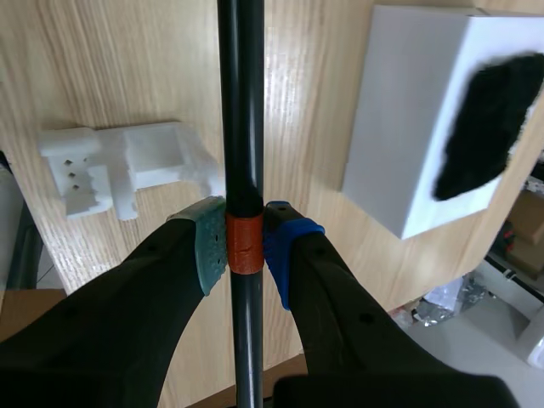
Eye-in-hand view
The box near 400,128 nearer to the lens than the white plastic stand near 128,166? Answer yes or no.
No.
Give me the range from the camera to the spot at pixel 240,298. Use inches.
4.5 inches.
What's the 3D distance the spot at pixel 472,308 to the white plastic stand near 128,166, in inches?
My estimate is 94.4 inches.
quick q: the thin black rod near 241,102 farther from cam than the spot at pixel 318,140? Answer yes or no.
No.
